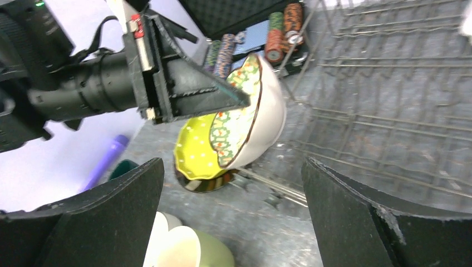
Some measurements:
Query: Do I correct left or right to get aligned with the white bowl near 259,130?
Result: right
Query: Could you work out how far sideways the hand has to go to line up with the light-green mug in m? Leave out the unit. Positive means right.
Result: -0.068
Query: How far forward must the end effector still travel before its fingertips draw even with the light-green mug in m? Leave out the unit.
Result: 0.016
